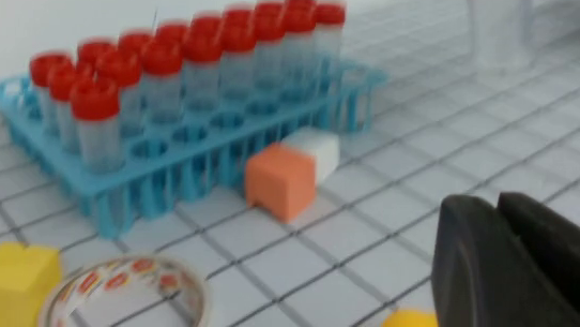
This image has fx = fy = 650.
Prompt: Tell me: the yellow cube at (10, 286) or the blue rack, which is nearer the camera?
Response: the yellow cube

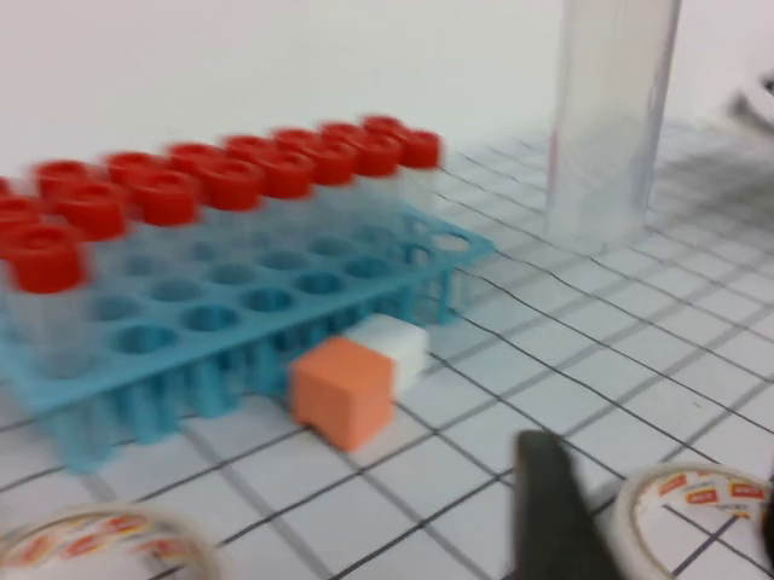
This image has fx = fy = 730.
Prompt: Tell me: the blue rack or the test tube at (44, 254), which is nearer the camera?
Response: the test tube

